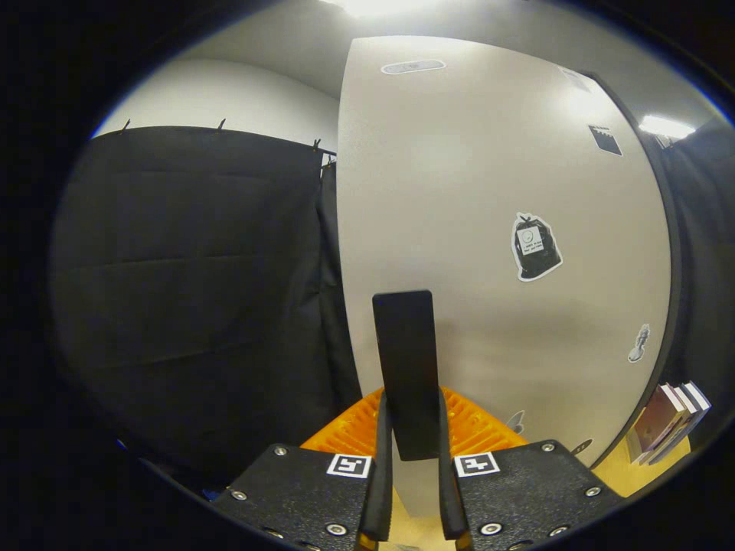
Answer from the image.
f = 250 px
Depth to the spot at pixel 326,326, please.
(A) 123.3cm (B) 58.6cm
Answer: (A) 123.3cm
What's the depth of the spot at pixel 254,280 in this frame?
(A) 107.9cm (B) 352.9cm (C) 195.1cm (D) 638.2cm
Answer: (A) 107.9cm
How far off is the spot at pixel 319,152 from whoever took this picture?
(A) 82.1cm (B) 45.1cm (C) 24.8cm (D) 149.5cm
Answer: (D) 149.5cm
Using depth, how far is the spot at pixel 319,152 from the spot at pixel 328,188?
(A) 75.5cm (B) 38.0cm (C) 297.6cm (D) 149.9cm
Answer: (B) 38.0cm
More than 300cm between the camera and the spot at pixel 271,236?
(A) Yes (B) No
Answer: (B) No
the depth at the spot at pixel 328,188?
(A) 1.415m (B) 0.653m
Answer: (A) 1.415m
